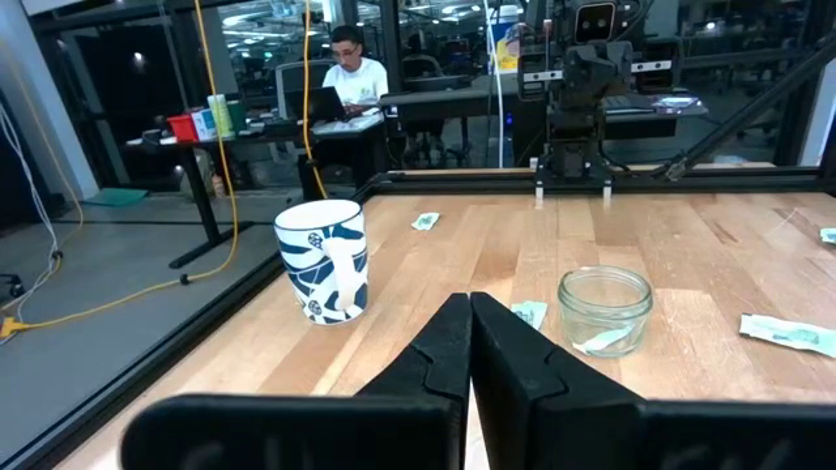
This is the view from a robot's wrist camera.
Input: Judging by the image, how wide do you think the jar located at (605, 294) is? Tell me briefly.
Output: The breadth of the jar located at (605, 294) is about 6.7 cm.
